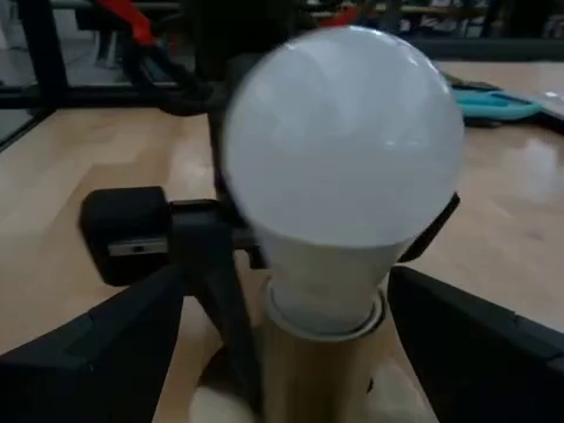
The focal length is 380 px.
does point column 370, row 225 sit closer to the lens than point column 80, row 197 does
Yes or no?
yes
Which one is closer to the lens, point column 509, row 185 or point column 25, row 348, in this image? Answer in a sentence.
The closer one is point column 25, row 348.
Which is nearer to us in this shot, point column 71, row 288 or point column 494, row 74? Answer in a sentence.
That would be point column 71, row 288.
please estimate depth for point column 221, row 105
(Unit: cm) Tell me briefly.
Estimated at 21.0 cm.
